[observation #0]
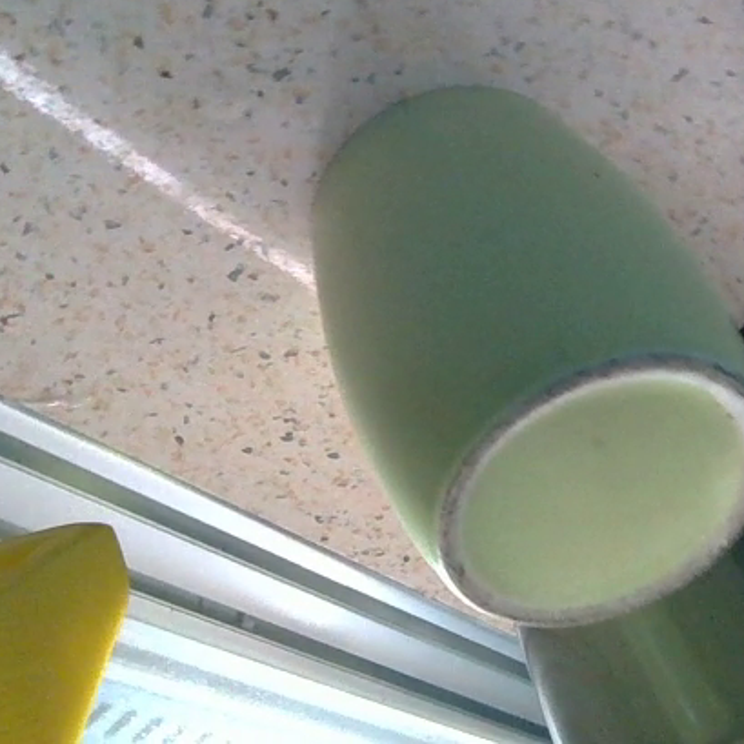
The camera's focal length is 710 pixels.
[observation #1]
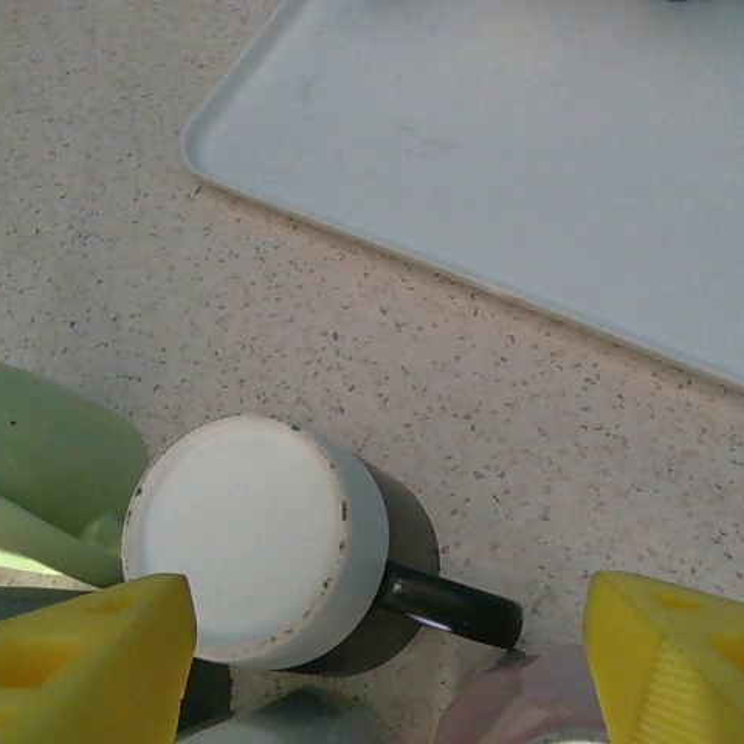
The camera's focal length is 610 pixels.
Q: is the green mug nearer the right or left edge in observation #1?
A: left
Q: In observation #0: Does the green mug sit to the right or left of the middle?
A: right
